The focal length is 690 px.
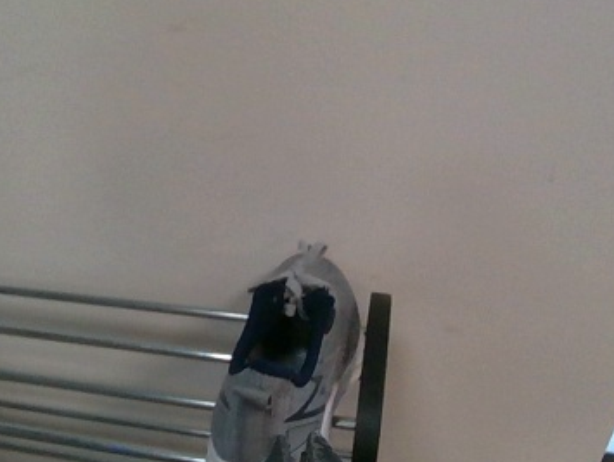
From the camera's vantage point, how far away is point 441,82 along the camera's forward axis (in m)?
0.532

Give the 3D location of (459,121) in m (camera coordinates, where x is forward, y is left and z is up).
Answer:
(0.546, -0.114, 0.081)

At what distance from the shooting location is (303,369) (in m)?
0.424

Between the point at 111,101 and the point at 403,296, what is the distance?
11.83 inches

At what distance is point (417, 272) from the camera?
1.994 feet

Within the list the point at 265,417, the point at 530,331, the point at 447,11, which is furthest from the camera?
the point at 530,331

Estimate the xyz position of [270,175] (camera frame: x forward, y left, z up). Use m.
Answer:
(0.578, 0.031, 0.045)

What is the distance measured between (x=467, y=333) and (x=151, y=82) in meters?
0.352

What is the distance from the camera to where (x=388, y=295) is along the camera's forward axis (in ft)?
1.845

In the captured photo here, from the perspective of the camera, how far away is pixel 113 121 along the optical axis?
570 millimetres

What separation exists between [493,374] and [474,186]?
7.73 inches

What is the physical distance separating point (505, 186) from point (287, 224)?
178 millimetres

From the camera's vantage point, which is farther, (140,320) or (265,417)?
(140,320)

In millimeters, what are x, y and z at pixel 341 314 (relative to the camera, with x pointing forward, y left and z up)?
(500, -24, -61)

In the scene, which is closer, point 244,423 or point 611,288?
point 244,423

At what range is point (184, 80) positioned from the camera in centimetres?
54.8

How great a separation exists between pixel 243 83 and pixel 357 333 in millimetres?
213

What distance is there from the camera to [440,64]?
0.526 meters

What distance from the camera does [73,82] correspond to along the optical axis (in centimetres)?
55.8

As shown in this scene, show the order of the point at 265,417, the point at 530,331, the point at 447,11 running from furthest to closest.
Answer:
the point at 530,331, the point at 447,11, the point at 265,417

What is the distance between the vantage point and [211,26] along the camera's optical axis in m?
0.527
